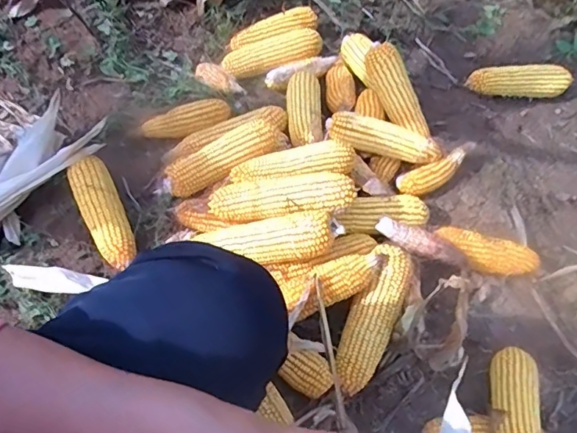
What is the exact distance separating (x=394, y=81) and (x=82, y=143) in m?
0.541

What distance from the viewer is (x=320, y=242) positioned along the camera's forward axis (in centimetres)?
68.2

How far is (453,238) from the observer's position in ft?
2.628

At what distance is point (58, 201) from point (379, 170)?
548 mm

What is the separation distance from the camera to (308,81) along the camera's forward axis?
0.957 m

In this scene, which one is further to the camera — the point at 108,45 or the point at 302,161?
the point at 108,45

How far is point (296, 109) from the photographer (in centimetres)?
90.9

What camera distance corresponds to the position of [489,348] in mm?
806

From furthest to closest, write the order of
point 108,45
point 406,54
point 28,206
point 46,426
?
point 406,54, point 108,45, point 28,206, point 46,426

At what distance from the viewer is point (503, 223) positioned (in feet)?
2.868

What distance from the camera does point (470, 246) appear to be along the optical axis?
80.0cm

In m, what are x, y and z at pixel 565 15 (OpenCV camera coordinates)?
(0.620, -0.454, 1.197)

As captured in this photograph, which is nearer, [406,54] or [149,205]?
[149,205]

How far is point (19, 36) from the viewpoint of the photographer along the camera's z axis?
96.1 cm

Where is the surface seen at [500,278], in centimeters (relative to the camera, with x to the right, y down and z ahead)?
(34.1, 10.1, 83.7)

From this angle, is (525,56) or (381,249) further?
(525,56)

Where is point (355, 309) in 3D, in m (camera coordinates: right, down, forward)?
(0.091, 0.130, 0.698)

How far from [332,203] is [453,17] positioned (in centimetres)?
64.2

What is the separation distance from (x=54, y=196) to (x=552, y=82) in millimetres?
988

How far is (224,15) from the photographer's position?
1038mm

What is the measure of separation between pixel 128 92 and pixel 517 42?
83.0cm

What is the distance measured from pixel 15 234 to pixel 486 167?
801mm

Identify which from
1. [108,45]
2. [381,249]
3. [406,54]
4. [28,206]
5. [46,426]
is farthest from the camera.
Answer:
[406,54]
